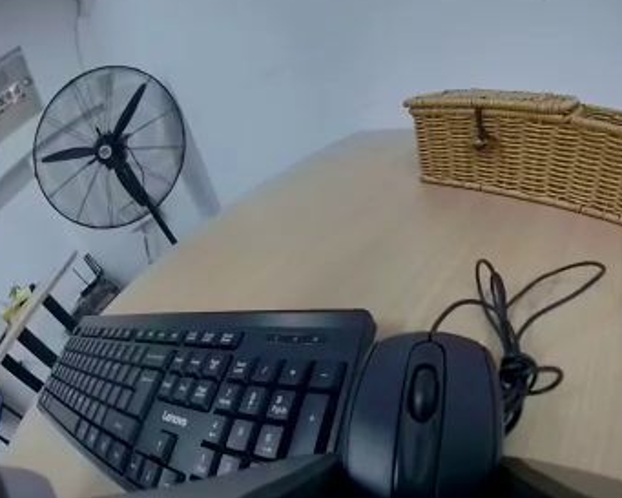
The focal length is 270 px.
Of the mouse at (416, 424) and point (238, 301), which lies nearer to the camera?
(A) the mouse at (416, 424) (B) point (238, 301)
A
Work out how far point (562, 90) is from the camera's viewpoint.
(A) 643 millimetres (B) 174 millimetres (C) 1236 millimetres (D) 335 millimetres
D
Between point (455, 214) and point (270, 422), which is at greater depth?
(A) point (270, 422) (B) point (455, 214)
B
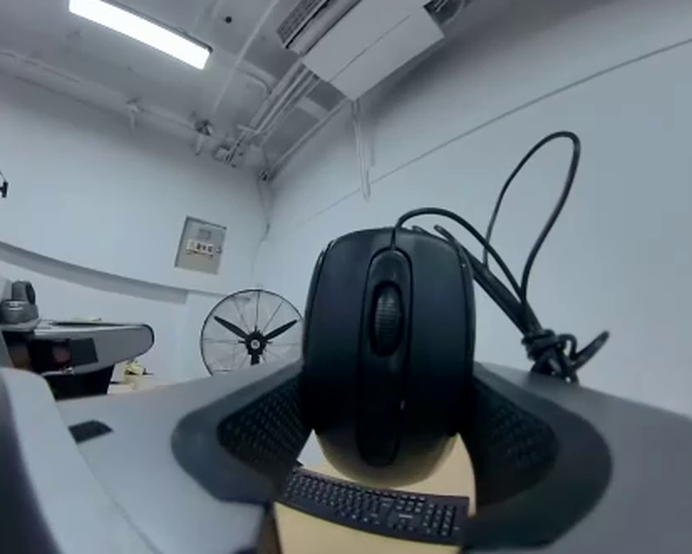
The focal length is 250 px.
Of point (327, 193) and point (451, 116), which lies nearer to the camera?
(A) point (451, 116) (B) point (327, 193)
A
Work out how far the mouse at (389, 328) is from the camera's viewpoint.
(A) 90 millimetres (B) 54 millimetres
A
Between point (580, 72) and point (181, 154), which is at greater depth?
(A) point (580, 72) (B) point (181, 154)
B
